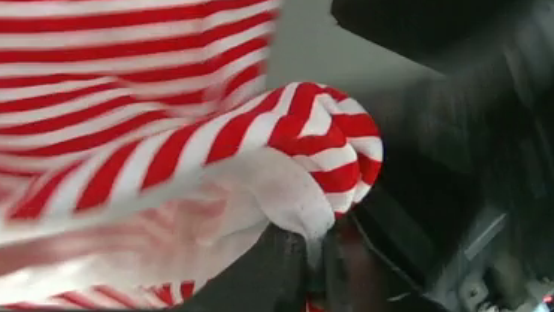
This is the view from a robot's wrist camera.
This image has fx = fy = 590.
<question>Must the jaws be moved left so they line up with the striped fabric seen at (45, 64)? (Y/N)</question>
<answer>Y</answer>
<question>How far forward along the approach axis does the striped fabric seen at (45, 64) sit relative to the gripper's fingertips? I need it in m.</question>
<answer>0.067</answer>
